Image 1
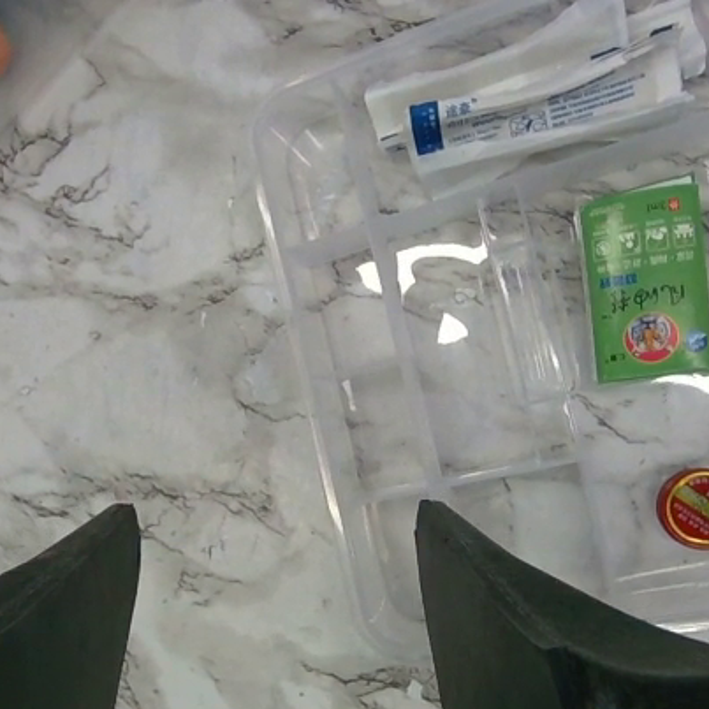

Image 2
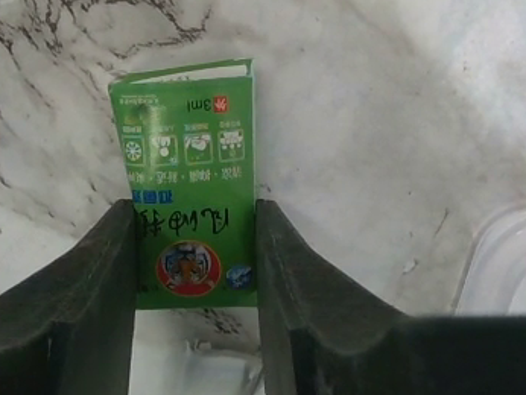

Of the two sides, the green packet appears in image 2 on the left.
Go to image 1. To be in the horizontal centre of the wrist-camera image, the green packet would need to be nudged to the left.
